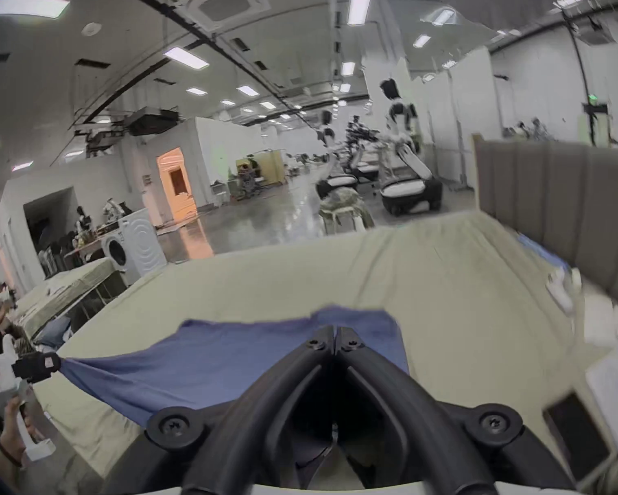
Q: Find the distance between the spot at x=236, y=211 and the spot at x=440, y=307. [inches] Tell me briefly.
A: Looks like 226.2 inches.
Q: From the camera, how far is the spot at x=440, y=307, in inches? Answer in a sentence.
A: That's 18.8 inches.
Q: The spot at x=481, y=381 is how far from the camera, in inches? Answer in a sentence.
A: The spot at x=481, y=381 sits about 10.8 inches away.
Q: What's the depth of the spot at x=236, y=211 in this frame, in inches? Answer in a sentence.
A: It's 224.2 inches away.
